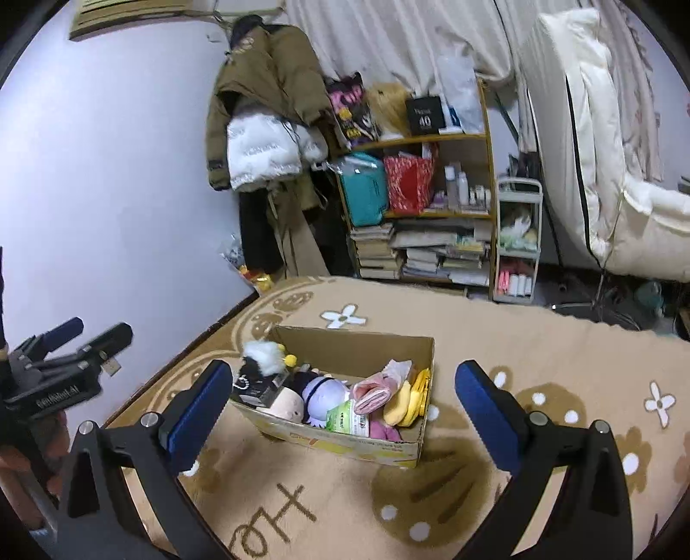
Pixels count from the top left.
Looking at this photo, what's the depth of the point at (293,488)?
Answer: Depth: 0.279 m.
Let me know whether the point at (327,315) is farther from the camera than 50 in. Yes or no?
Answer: no
